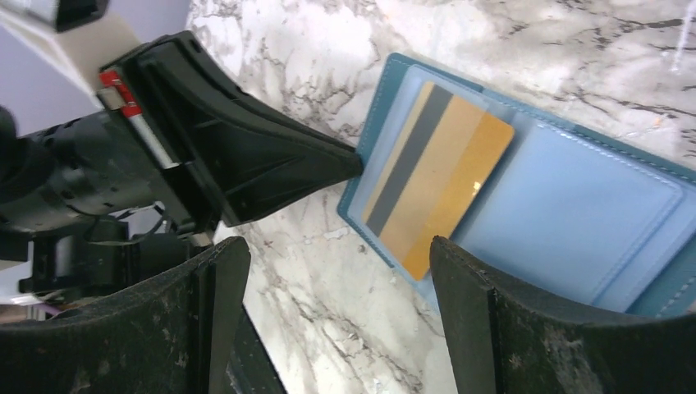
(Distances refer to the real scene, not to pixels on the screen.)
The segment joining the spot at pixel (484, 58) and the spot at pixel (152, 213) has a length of 41 cm.
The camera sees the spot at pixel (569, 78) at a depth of 14 cm.
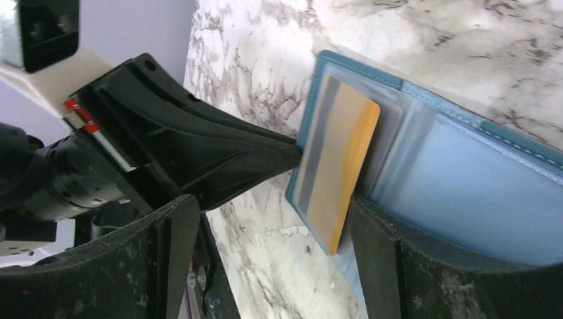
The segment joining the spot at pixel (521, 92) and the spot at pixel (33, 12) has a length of 20 cm.
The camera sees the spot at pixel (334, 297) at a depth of 18 cm.
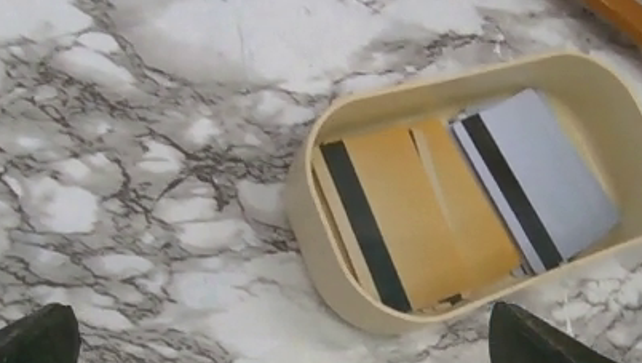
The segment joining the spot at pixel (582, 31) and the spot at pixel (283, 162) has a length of 22 cm.
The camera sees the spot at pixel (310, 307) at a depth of 30 cm.
